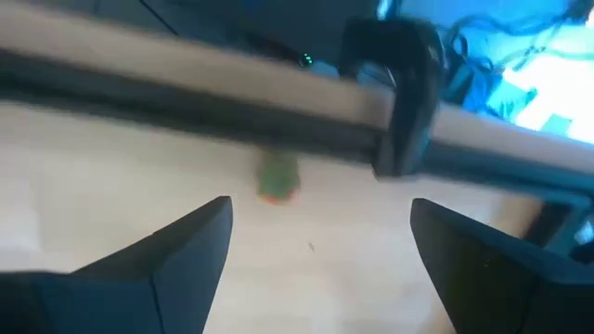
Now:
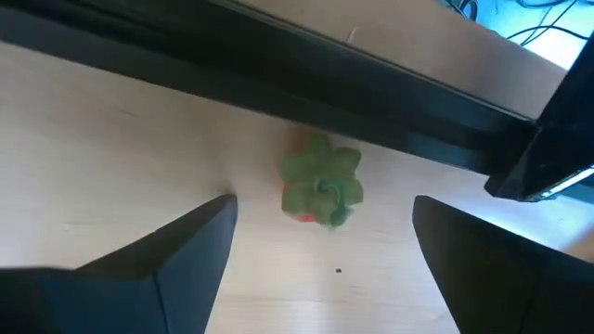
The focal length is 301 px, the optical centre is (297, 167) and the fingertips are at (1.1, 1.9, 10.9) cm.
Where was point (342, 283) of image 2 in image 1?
[317, 256]
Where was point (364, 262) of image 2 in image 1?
[327, 238]
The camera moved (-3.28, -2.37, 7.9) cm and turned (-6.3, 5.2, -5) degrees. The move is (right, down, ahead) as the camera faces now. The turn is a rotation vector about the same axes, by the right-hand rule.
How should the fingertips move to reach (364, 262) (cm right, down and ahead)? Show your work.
In image 1: (327, 238)
Lens distortion: small
Without the rotation = (327, 238) rotated by (6.3, -5.2, 5) degrees = (295, 205)
Disparity in x = 295 - 364 = -69 px
Pixels from centre = 295 - 297 = -2 px
Depth = (focal length * move right - pixels from centre * move ahead) / disparity = (301 * (-3.28) - (-2) * 7.9) / (-69) = (-987.28 - (-15.8)) / (-69) = -971.48 / (-69) = 14.1 cm
Right of the camera = (x - centre x) * depth / focal length = (364 - 297) * 14.1 / 301 = 3.1 cm
Down from the camera = (y - centre y) * depth / focal length = (262 - 167) * 14.1 / 301 = 4.5 cm
Offset = (right, down, depth) - fingertips = (3.1, 4.5, 14.1) - (1.1, 1.9, 10.9) = (2.0, 2.6, 3.2) cm
Would the fingertips close on that exact spot? no
